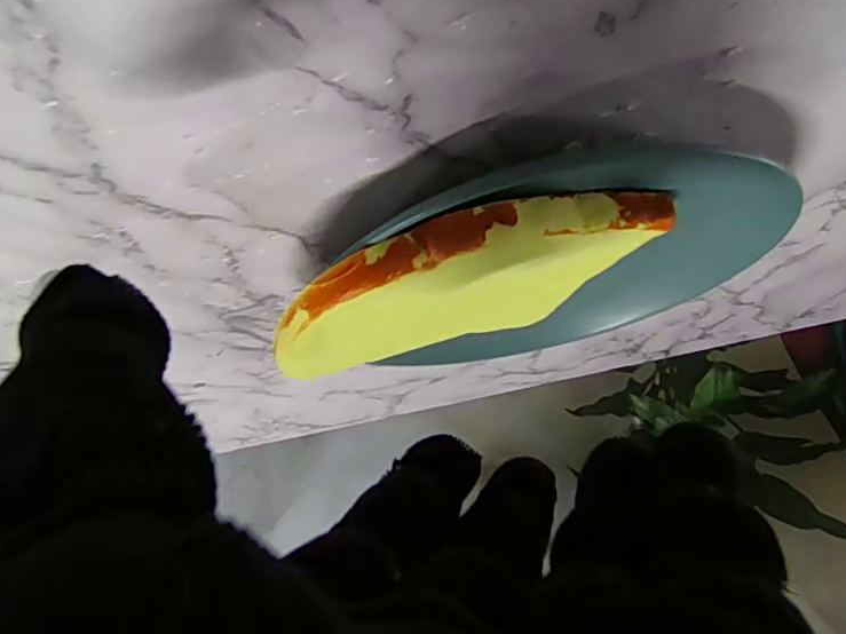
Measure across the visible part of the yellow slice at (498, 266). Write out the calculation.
Physical span: about 13.1 cm
Edge pixels: (282, 319), (671, 225)
Span in pixels = sqrt((671 - 282)^2 + (319 - 225)^2) = 400 px
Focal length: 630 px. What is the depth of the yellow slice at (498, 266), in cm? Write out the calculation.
Depth = focal length * physical span / span in pixels = 630 * 13.1 / 400 = 20.6 cm
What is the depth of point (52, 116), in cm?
13.5
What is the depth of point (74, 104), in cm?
13.4
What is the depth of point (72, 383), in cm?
7.2
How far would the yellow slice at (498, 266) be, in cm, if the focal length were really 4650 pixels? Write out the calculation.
Depth = focal length * physical span / span in pixels = 4650 * 13.1 / 400 = 152.3 cm
